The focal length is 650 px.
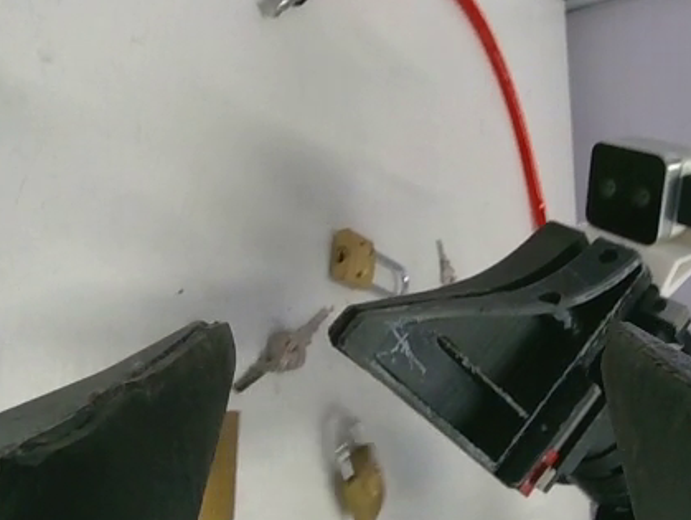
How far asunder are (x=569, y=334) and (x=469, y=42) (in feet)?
1.284

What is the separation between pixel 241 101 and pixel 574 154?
63.9 cm

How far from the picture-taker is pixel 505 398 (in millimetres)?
233

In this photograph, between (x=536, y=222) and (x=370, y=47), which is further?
(x=536, y=222)

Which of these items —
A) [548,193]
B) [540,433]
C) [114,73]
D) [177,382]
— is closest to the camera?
[177,382]

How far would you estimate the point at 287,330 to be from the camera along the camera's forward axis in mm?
331

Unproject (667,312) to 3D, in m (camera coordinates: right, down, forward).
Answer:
(0.122, 0.020, 0.233)

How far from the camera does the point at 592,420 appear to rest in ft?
0.756

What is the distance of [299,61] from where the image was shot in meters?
0.359

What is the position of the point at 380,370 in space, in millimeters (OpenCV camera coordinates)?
(11, 35, 207)

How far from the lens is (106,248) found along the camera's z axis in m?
0.253

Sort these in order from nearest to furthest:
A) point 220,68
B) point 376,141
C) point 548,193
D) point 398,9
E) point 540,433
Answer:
point 540,433
point 220,68
point 376,141
point 398,9
point 548,193

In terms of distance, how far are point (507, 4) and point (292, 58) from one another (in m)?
0.387

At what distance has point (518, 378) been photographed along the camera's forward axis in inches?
9.25

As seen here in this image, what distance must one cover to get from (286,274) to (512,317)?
0.139 metres

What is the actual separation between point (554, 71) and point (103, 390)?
77.2 centimetres

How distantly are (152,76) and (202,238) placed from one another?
7.0 centimetres

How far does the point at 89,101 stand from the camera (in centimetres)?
25.3

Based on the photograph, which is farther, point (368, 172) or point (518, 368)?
point (368, 172)

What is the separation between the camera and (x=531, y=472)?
8.95 inches

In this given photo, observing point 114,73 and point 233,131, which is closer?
point 114,73

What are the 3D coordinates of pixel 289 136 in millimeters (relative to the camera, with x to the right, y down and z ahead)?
(-29, -65, 347)

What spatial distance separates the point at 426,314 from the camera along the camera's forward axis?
21.0 centimetres
